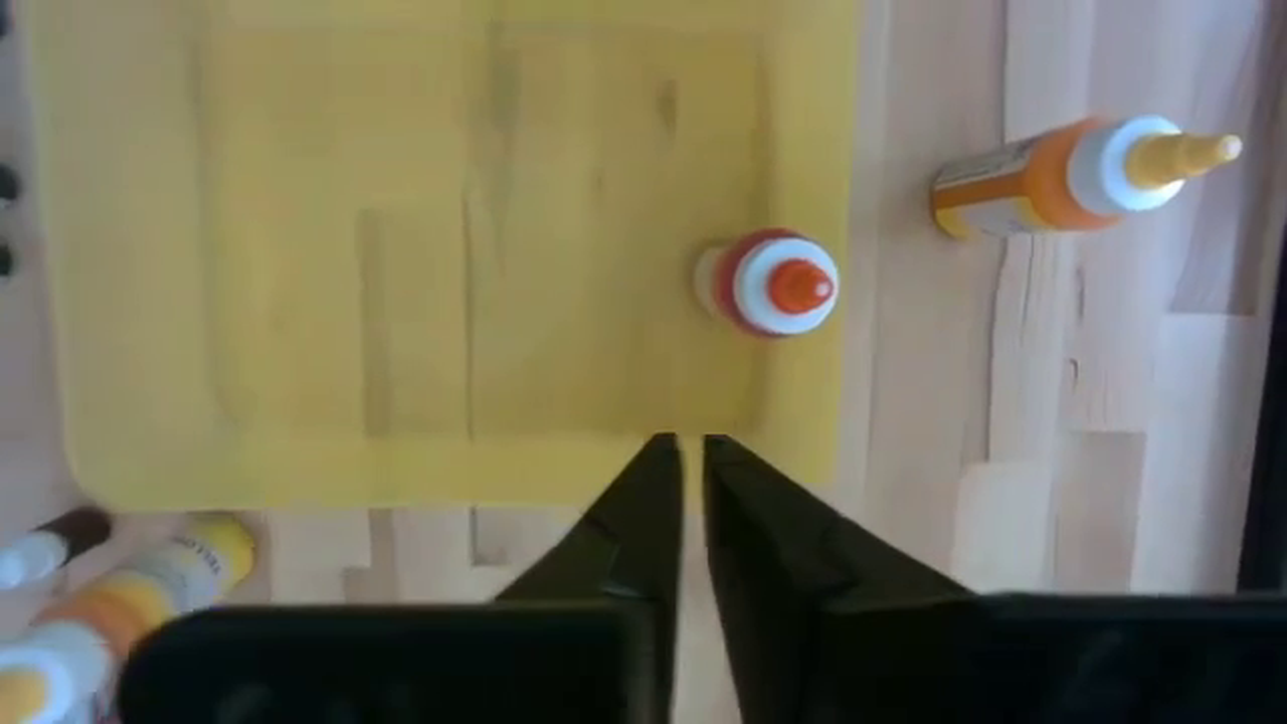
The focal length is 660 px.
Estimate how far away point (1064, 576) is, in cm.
30.7
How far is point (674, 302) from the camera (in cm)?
28.1
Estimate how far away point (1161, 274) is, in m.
0.291
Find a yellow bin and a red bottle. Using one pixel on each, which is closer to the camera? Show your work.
Yellow bin: at (405, 242), depth ≈ 27.3 cm
Red bottle: at (775, 286), depth ≈ 18.1 cm
Compare the depths: 18.1 < 27.3
Closer: red bottle
